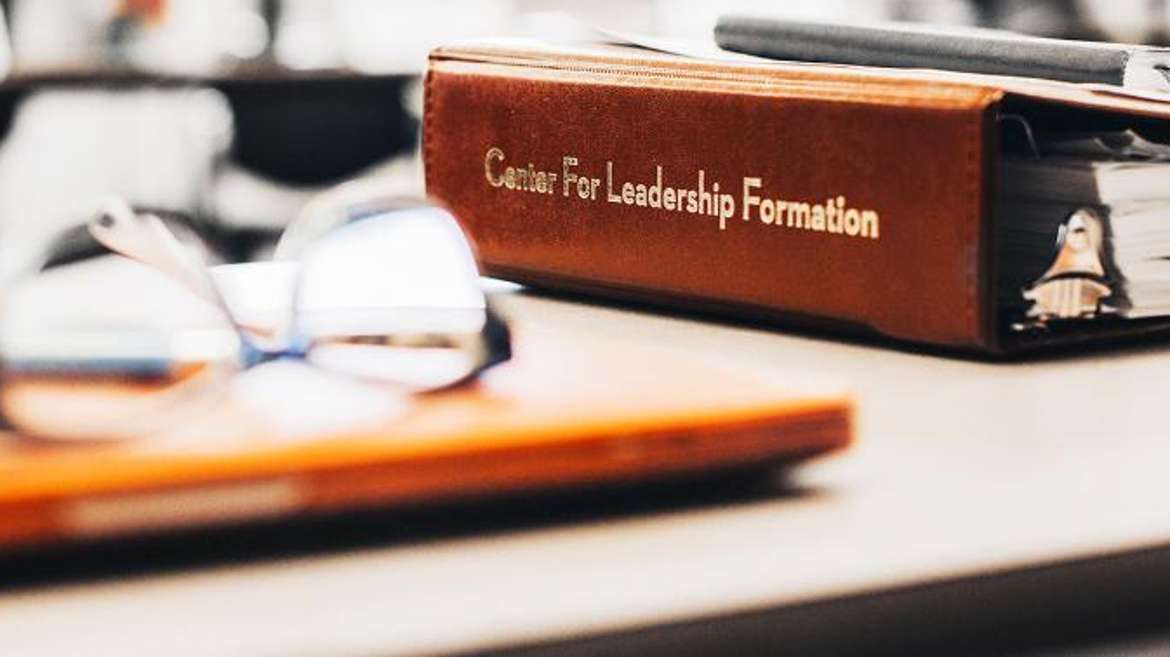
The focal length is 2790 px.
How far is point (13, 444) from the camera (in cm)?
87.0
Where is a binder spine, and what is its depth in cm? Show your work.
Position in the image: (727, 192)
Edges: (425, 145), (990, 235)
Apparent span = sqrt((990 - 425)**2 + (235 - 145)**2) = 572 px
Physical span ~ 21.0 cm
Distance from the camera = focal length * physical span / apparent span = 2790 * 21.0 / 572 = 102.4 cm
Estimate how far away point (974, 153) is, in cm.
97.0
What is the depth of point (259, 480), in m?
0.861
